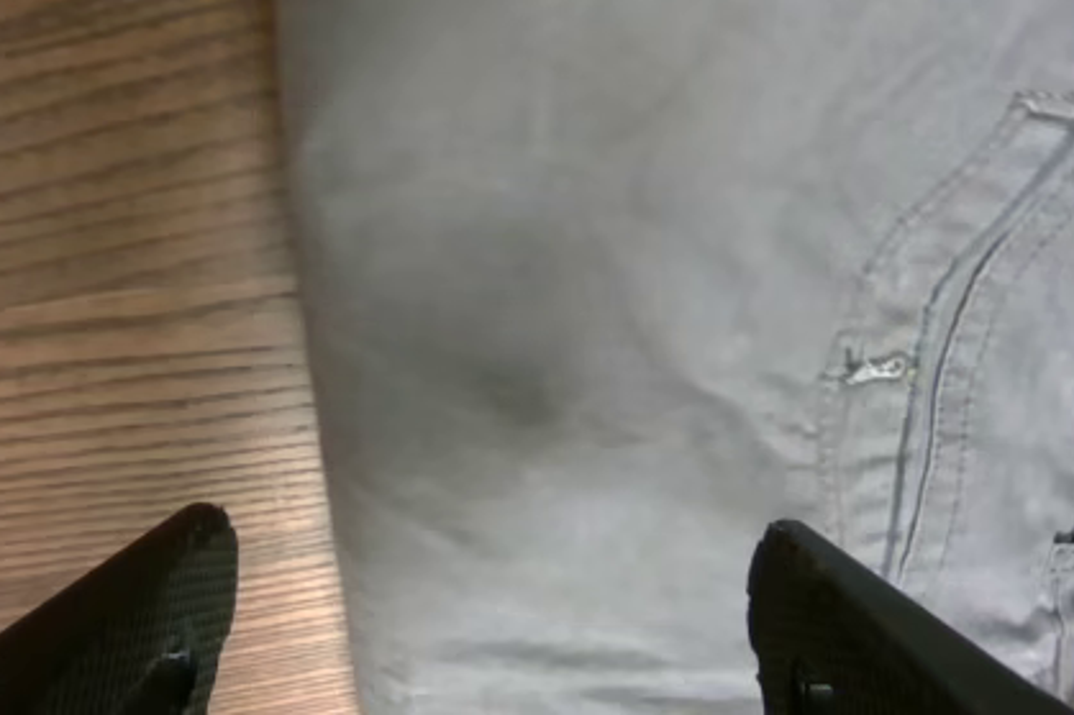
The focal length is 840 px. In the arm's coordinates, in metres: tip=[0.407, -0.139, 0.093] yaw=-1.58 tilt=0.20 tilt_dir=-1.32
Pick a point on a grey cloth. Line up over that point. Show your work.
Grey cloth: pixel (801, 85)
Spot straight below the gripper: (414, 238)
Offset right in the picture ~ 0.087 m
Offset up in the picture ~ 0.031 m
Picture right, in the arm's axes = (cos(yaw), sin(yaw)) = (cos(-1.58), sin(-1.58)) = (-0.009, -1.000)
Picture up, in the arm's axes = (-sin(yaw), cos(yaw)) = (1.000, -0.009)
Move = offset right * picture right + offset up * picture up = 0.087 * (-0.009, -1.000) + 0.031 * (1.000, -0.009) = (0.030, -0.087) m
New position = tip + move = (0.407, -0.139) + (0.030, -0.087) = (0.437, -0.226) m
Length of the move = sqrt(0.030**2 + (-0.087)**2) = 0.092 m
Lined up already (within 0.02 m)? 0.092 >= 0.02, so no
